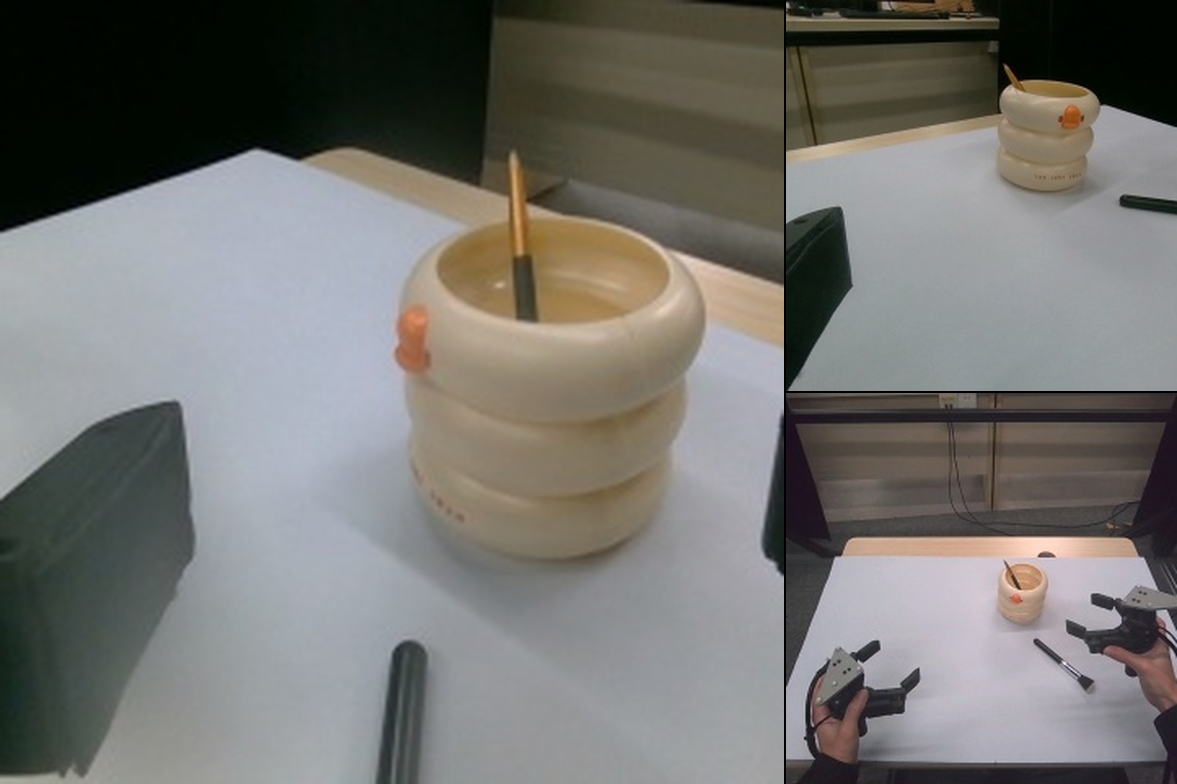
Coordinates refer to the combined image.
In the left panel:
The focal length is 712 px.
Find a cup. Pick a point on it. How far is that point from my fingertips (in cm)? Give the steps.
Where the fingertips would meet: pixel (472, 430), depth ≈ 11.2 cm
Cup: pixel (543, 390), depth ≈ 20.9 cm
Forward = object depth - fingertip depth = 20.9 - 11.2 = 9.7 cm
Right of the fingertips ≈ 2.8 cm
Down from the fingertips ≈ -0.6 cm
Total distance = sqrt(forward^2 + right^2 + down^2) = sqrt(9.7^2 + 2.8^2 + (-0.6)^2) = 10.1 cm
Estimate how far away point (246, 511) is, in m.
0.289
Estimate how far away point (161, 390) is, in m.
0.359
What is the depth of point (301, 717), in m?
0.218
